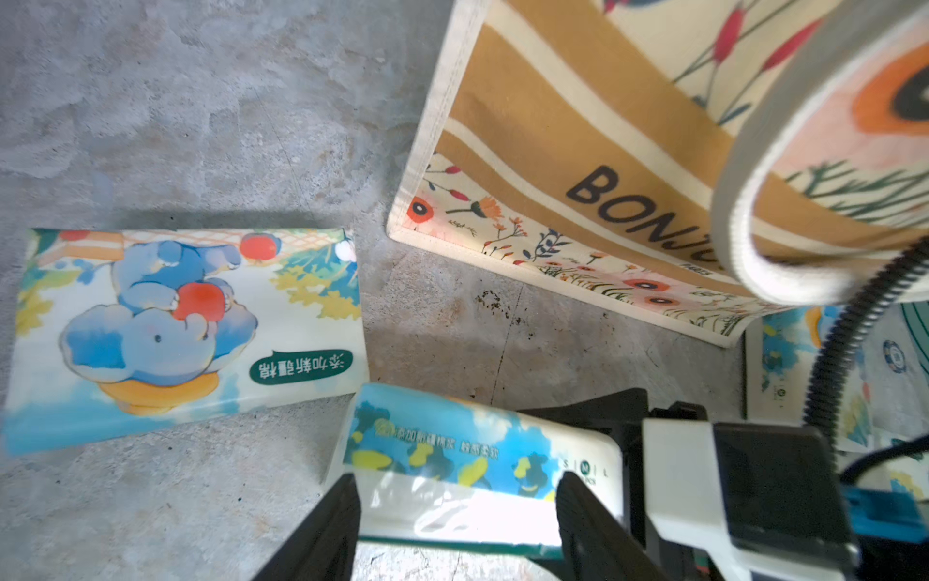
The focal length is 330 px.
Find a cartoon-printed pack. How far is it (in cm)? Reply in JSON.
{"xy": [185, 325], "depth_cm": 15.0}
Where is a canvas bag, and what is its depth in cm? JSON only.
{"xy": [591, 103], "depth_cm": 11.9}
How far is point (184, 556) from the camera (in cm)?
17.4
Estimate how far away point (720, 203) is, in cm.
10.5
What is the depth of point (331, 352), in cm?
16.9
